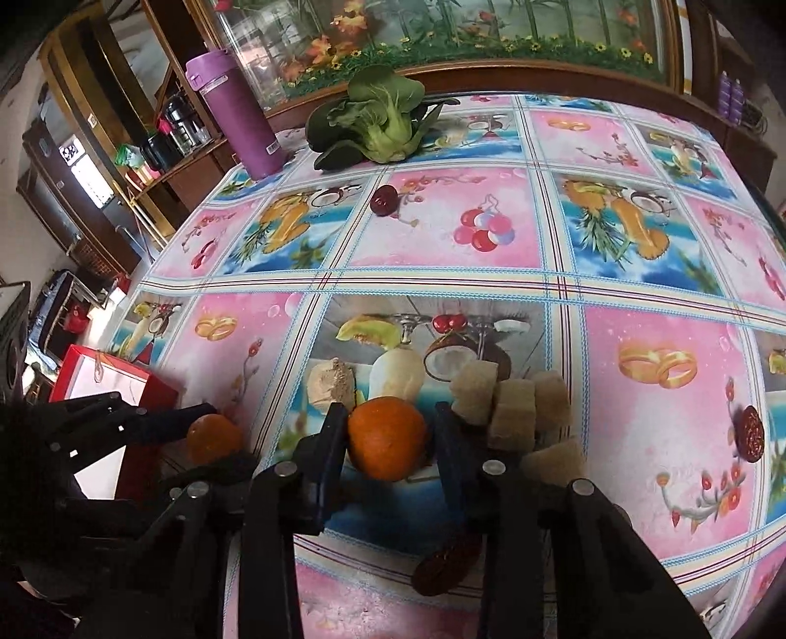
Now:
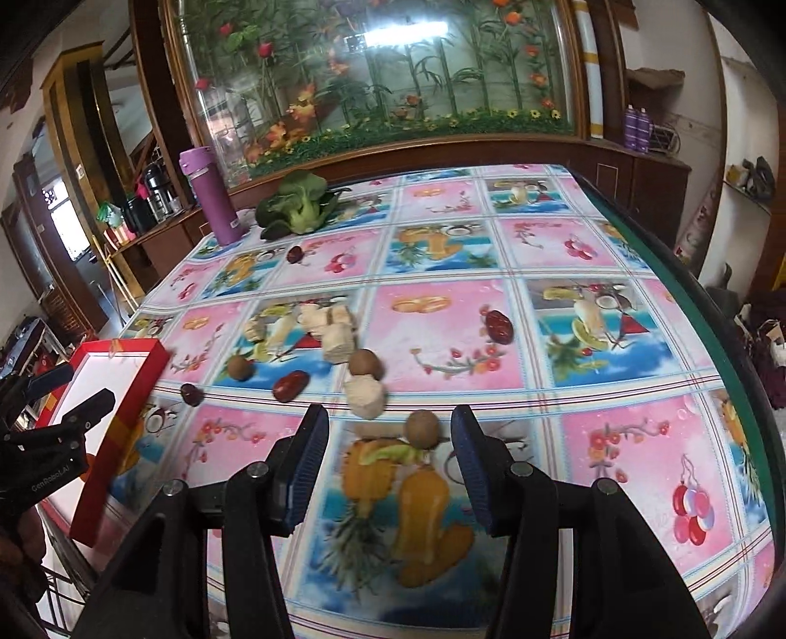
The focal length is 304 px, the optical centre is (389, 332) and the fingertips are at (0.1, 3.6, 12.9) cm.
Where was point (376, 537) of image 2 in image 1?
out of view
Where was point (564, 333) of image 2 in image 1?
[784, 436]
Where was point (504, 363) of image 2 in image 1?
[742, 494]
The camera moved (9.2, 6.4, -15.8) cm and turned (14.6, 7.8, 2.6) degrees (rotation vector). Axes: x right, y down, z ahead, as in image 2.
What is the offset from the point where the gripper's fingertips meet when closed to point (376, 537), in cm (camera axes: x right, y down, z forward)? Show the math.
Match in image 1: out of view, so can't triangulate
Depth by eye ≈ 13.7 cm
Right of the camera ≈ -0.7 cm
Down from the camera ≈ 11.1 cm
Offset = (right, down, depth) − fingertips = (-0.7, 11.1, 13.7) − (0.1, 3.6, 12.9) = (-0.8, 7.5, 0.8) cm
Between the fingers? no
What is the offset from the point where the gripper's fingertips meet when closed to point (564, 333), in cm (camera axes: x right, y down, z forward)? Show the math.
Match in image 1: (784, 436)
Lens distortion: too large to triangulate
Depth by eye ≈ 21.4 cm
Right of the camera ≈ 14.0 cm
Down from the camera ≈ 0.0 cm
Offset = (right, down, depth) − fingertips = (14.0, 0.0, 21.4) − (0.1, 3.6, 12.9) = (13.9, -3.6, 8.5) cm
Between the fingers? no
